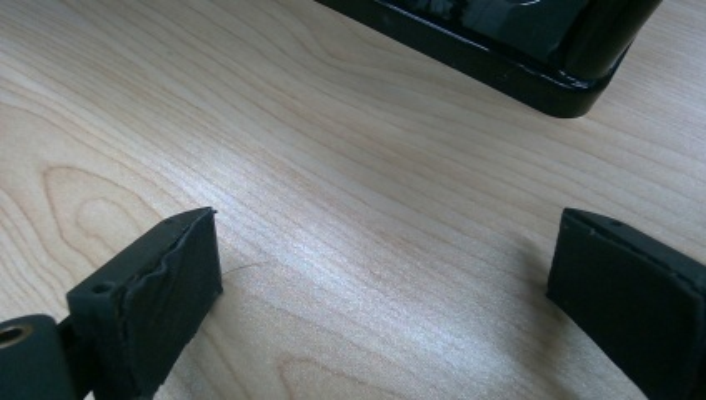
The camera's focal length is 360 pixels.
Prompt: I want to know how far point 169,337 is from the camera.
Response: 0.066 m

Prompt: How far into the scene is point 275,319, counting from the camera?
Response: 0.094 m

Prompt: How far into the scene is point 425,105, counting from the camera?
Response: 0.127 m

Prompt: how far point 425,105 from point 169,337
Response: 0.103 m

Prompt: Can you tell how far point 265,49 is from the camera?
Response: 0.141 m

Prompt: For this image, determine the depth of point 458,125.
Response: 0.123 m

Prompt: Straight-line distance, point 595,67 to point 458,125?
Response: 0.044 m

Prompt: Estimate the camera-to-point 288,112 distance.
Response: 0.126 m

